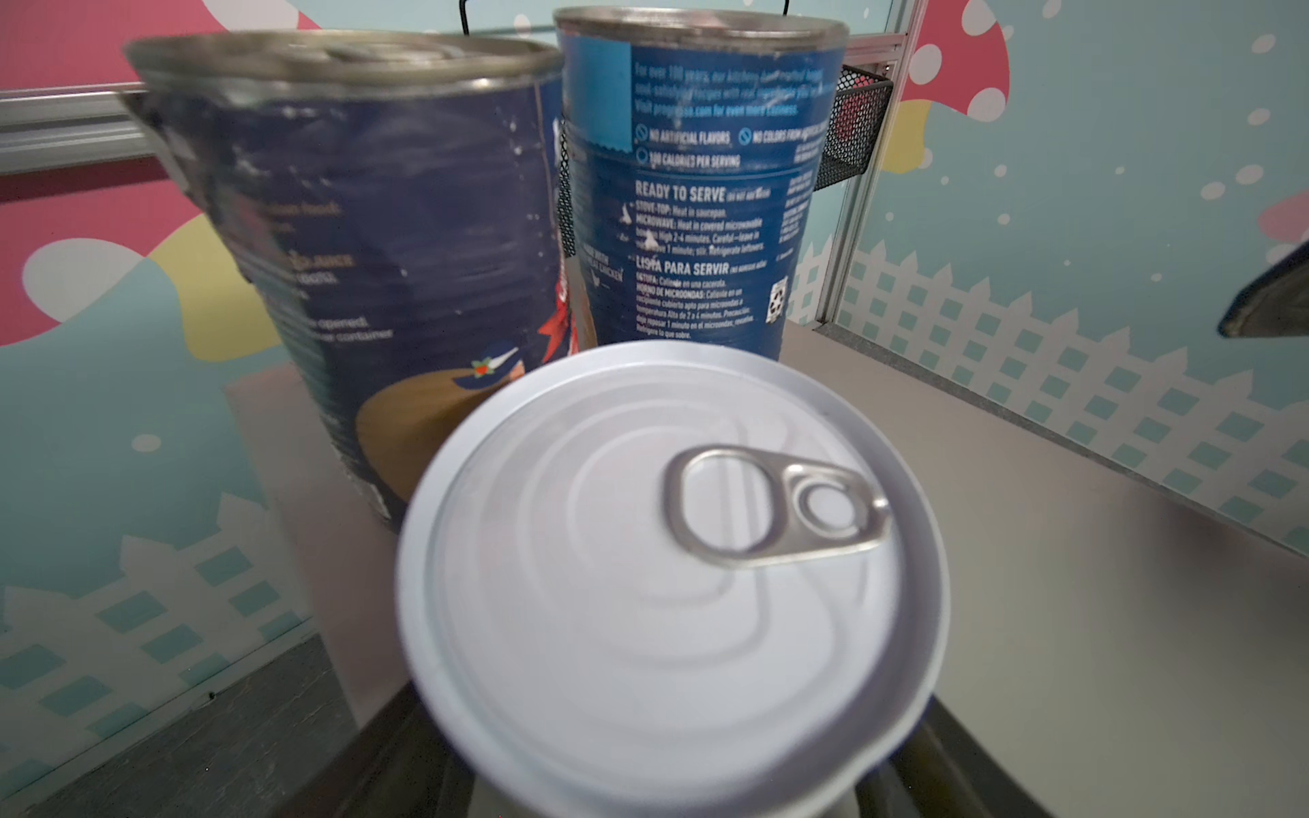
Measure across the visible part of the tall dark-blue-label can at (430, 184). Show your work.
Real size ≈ 6.9 cm
Endpoints: (257, 289), (560, 106)
Size in the image = √((560 - 257)² + (289 - 106)²) = 354 px
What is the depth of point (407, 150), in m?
0.074
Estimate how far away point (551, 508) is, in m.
0.072
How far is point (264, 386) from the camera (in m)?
0.181
